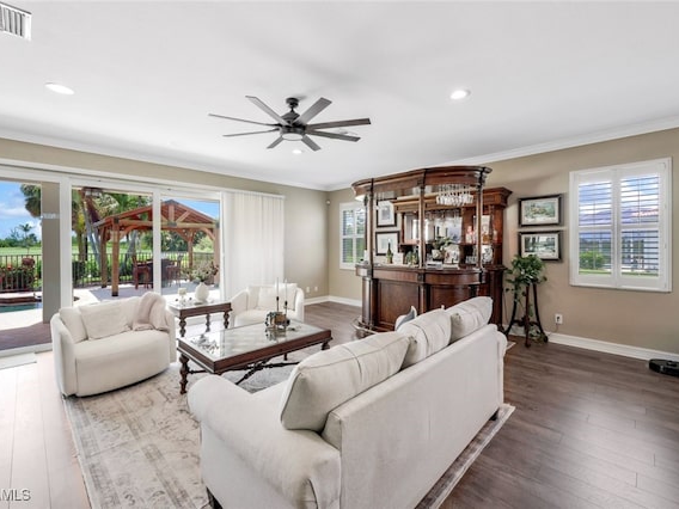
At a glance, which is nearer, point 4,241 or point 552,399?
point 552,399

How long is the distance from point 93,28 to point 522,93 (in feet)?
11.0

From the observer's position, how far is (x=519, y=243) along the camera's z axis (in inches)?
185

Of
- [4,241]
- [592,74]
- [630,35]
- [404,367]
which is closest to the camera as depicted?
[404,367]

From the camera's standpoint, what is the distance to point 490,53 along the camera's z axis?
234cm

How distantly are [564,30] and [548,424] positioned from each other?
2.71 m

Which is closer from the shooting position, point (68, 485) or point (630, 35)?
point (68, 485)

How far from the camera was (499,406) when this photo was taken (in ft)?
8.26

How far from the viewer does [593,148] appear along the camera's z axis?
411 centimetres

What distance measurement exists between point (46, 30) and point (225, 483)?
285 centimetres

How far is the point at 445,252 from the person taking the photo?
5.14 m

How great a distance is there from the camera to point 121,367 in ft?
9.33

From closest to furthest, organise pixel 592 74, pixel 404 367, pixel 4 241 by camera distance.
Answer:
pixel 404 367
pixel 592 74
pixel 4 241

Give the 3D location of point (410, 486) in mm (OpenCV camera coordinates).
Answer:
(328, 1083, 1510)

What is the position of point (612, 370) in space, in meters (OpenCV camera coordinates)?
(2.84, 1.21, 3.45)

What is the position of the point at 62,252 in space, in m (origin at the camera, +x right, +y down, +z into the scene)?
(-3.61, -0.02, 4.08)

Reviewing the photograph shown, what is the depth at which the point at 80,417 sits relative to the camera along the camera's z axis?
2.42m

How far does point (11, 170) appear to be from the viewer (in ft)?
12.2

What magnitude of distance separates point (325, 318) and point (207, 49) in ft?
14.5

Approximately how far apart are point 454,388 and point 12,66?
3.86 meters

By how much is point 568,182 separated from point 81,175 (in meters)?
6.42

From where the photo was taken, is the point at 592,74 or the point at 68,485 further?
the point at 592,74

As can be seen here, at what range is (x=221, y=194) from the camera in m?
5.54
